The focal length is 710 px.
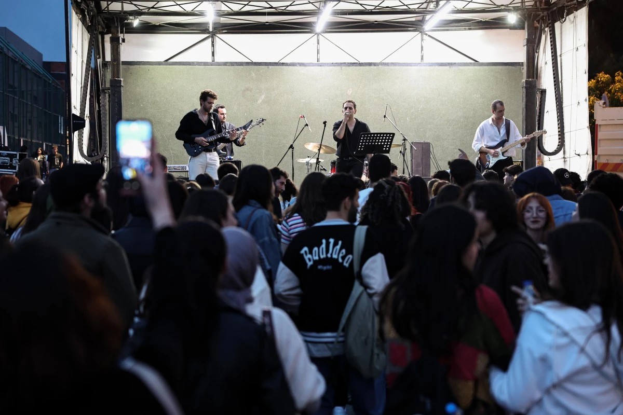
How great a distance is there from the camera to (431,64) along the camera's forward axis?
18.0 meters

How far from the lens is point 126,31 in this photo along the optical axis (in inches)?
694

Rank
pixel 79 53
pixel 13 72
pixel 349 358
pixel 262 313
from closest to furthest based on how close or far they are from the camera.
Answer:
pixel 262 313 < pixel 349 358 < pixel 79 53 < pixel 13 72

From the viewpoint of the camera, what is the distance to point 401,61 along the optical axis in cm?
1816

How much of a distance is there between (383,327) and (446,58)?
16.1 m

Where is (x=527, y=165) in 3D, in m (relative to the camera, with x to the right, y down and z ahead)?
(4.73, -0.92, 15.60)

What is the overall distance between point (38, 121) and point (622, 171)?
20.2 metres

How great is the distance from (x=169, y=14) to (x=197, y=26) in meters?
1.30

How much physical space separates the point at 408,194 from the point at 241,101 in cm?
1223

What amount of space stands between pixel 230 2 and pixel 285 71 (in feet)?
8.57

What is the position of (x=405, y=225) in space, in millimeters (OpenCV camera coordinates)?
(664, 127, 5043)

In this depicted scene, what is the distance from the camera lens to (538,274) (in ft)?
11.1

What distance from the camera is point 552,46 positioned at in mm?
15891

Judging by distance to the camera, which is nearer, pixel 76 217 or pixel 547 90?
pixel 76 217

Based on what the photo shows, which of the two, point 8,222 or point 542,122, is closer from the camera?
point 8,222

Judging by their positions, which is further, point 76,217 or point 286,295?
point 286,295

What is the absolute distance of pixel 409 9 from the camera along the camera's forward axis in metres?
16.3

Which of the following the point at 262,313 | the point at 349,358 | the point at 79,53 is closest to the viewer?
the point at 262,313

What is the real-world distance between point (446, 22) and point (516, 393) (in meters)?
16.4

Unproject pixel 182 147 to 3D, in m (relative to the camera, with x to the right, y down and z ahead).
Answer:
(-3.25, -1.51, 17.92)

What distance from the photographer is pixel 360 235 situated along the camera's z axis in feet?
13.2

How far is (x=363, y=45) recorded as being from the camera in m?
18.0

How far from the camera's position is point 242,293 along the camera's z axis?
233 centimetres
